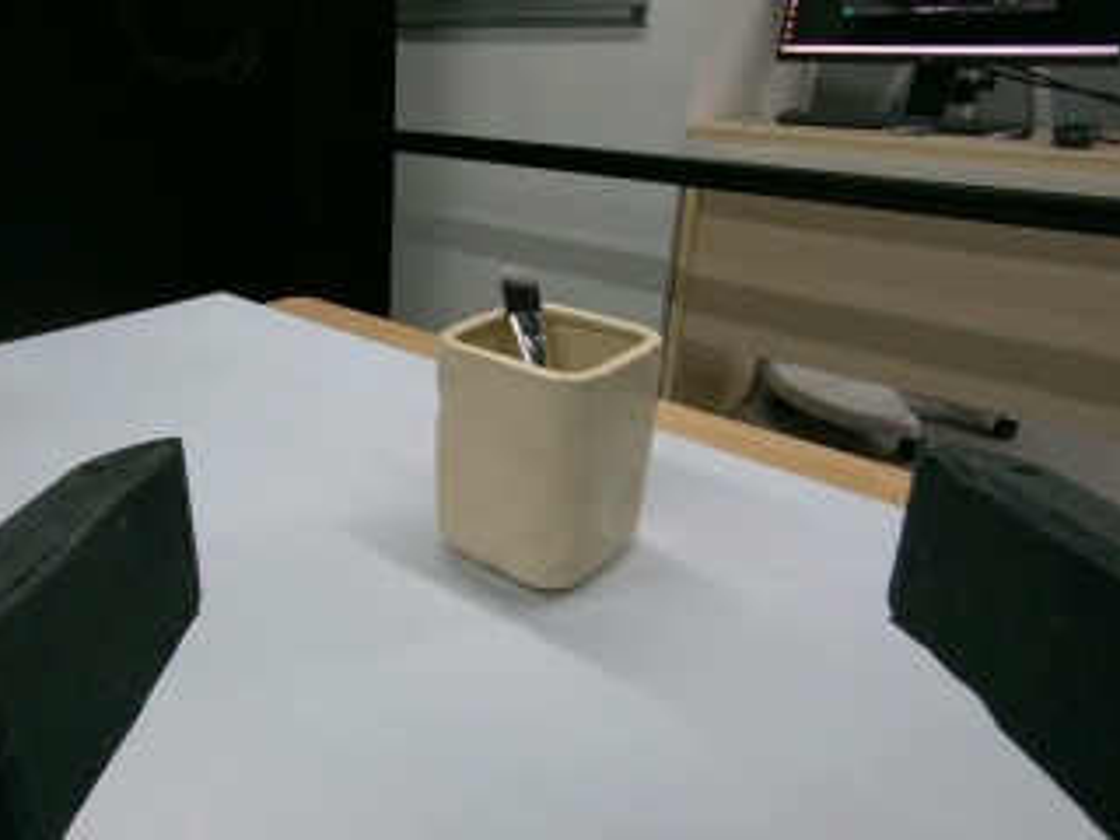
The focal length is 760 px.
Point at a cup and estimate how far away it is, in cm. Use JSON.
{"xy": [544, 439], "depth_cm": 29.9}
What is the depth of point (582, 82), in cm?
149.7
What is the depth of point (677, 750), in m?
0.26
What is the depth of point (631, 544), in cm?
37.8
